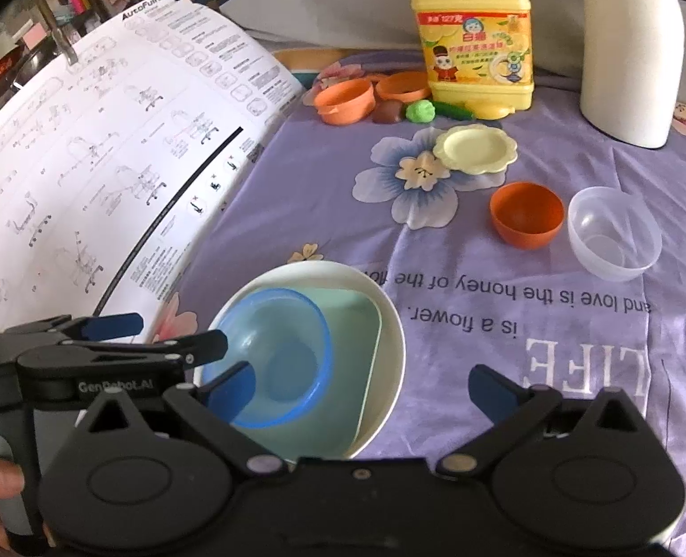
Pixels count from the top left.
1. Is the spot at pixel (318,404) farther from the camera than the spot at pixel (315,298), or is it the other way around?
the spot at pixel (315,298)
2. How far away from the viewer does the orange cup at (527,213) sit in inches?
roughly 10.4 inches
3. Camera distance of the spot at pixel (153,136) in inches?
roughly 17.0 inches
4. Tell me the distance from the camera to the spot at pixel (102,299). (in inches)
roughly 14.3 inches
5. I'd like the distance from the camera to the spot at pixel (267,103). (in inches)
roughly 22.3 inches
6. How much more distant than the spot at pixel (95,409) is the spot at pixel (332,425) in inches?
roughly 6.0 inches
